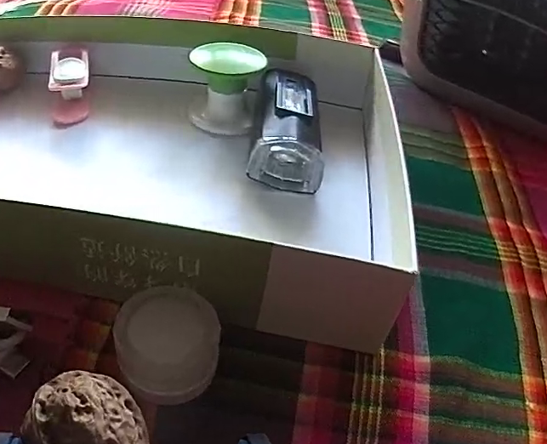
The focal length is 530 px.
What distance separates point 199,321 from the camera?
129mm

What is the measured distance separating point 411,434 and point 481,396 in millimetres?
29

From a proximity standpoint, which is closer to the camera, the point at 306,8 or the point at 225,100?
the point at 225,100

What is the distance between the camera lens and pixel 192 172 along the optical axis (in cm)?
20.2

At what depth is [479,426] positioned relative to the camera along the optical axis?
0.138m

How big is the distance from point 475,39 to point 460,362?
0.175 meters

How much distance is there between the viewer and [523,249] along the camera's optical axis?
0.200m

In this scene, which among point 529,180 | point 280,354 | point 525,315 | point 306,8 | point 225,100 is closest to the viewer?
point 280,354

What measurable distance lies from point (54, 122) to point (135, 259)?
4.69 inches

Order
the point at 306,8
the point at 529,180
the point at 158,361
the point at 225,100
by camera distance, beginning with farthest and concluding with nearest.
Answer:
the point at 306,8 → the point at 529,180 → the point at 225,100 → the point at 158,361

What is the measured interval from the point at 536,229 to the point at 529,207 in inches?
0.56

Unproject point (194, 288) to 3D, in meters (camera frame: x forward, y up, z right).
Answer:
(0.140, -0.018, -0.021)

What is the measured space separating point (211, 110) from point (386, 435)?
0.497ft

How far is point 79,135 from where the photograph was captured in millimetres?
214

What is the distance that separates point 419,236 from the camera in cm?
19.6

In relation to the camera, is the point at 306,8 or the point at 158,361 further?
the point at 306,8

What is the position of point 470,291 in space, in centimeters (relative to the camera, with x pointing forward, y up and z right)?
(17.8, -2.1, 7.2)

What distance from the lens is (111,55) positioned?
248 mm

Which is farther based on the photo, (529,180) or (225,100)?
(529,180)

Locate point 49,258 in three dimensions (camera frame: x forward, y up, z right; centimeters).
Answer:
(14.0, -0.9, -6.3)

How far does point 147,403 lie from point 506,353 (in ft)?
0.383

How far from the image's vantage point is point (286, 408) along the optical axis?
134 mm

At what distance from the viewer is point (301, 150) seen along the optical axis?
190 mm
